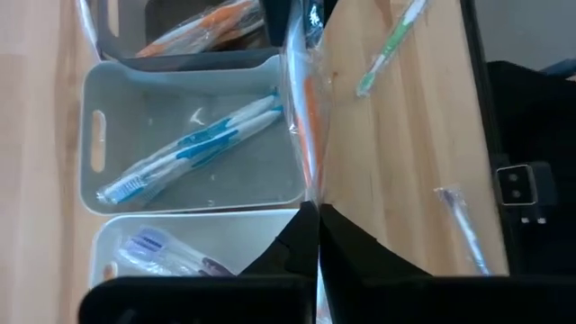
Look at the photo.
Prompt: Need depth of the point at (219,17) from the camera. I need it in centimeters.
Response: About 30.6 cm.

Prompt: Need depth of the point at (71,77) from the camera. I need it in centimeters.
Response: About 33.2 cm.

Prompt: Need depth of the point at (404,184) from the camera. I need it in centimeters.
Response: About 34.1 cm.

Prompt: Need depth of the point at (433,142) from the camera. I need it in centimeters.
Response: About 35.2 cm.

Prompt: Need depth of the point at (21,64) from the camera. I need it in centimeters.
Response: About 33.0 cm.

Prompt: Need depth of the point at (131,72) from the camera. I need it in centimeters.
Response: About 27.6 cm.

